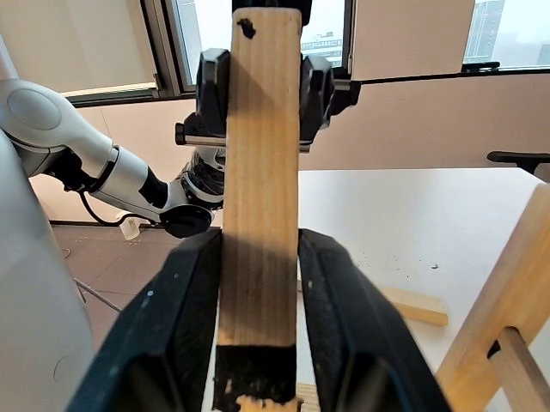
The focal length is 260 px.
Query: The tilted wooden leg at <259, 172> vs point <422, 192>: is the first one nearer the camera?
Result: yep
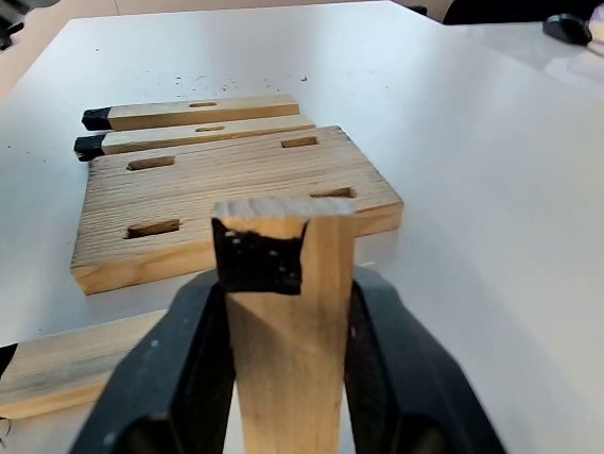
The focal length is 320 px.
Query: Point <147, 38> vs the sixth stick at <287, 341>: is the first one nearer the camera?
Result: nope
